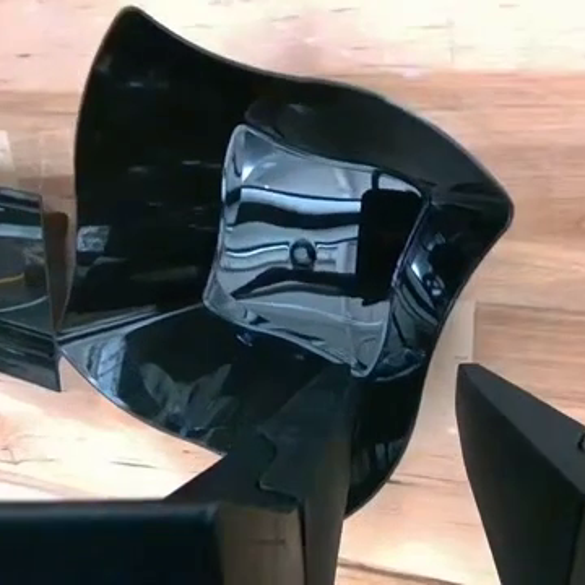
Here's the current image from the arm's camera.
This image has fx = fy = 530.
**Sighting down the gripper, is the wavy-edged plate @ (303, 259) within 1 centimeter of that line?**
no

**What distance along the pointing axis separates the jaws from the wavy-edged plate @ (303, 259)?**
0.9 inches

